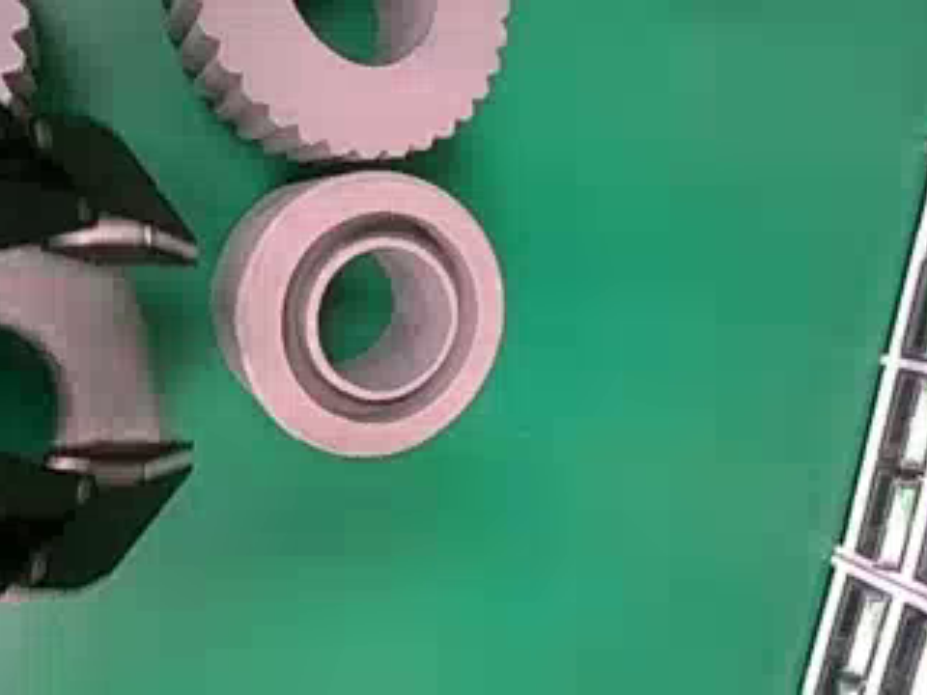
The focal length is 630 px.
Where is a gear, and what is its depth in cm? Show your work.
Pixel: (328, 108)
Opposite edges: (198, 81), (488, 81)
Apparent size = 488 - 198 = 290 px
Actual size ≈ 9.4 cm
Distance = focal length × actual size / apparent size = 630 × 9.4 / 290 = 20.4 cm
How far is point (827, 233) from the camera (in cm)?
41.6
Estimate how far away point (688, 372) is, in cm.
37.3
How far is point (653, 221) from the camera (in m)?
0.337
